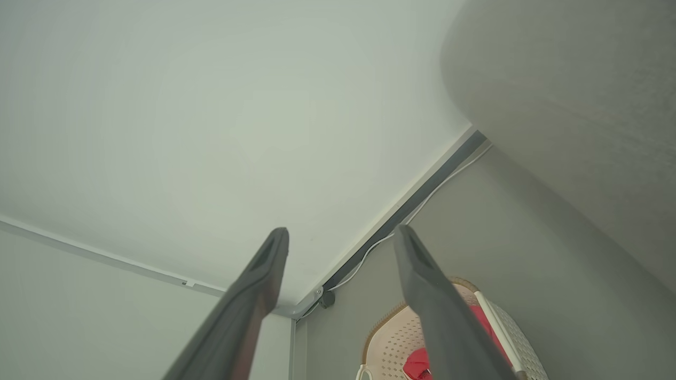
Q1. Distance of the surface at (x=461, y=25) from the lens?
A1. Approx. 40.9 cm.

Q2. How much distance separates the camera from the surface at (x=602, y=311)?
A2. Approx. 36.5 cm.

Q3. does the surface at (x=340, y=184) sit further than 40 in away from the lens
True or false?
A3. False.

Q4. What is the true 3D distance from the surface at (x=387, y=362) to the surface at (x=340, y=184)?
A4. Approx. 46.6 cm.

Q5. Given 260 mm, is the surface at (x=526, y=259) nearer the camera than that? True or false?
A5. False.

